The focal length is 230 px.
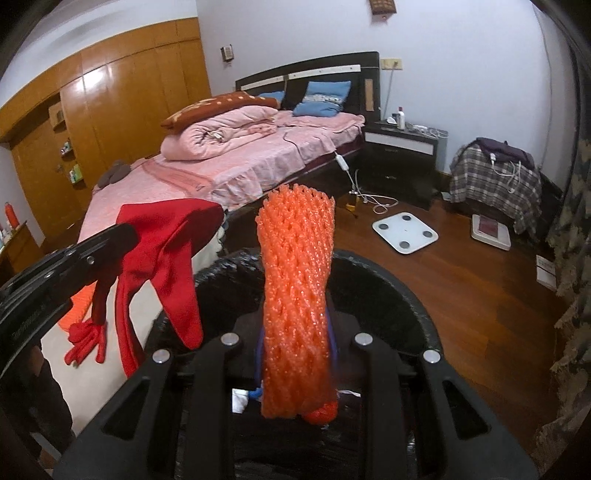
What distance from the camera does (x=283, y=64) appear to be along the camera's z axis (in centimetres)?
175.7

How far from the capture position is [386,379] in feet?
0.182

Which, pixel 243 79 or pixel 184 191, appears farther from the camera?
pixel 243 79

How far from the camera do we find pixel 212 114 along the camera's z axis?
107.7cm

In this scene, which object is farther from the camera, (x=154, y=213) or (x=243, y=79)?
(x=243, y=79)

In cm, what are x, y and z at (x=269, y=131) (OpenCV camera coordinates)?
(-17.9, -73.7, 137.2)

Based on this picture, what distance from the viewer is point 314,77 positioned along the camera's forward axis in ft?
5.201

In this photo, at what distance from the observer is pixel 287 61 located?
1705 mm

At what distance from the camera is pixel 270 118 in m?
1.378

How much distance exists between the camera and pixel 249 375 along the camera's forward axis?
0.064 m

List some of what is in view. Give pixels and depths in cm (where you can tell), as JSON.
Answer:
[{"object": "white floor scale", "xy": [405, 233], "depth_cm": 110.2}, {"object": "orange foam net sleeve", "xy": [296, 266]}, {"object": "red bag", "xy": [170, 236], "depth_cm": 13.5}, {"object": "pink bed", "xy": [259, 155], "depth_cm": 107.0}, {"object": "black nightstand", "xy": [403, 148], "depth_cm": 115.0}, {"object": "bin", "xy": [397, 284], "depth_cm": 25.9}]

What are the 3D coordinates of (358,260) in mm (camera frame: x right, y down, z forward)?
(84, 24, 298)

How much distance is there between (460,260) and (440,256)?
4.33 inches

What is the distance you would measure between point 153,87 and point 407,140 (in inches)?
131.99

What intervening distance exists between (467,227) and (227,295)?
53.67 inches

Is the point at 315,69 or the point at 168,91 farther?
the point at 168,91

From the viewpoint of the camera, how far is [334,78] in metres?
1.461

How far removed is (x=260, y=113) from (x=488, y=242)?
156.4 centimetres
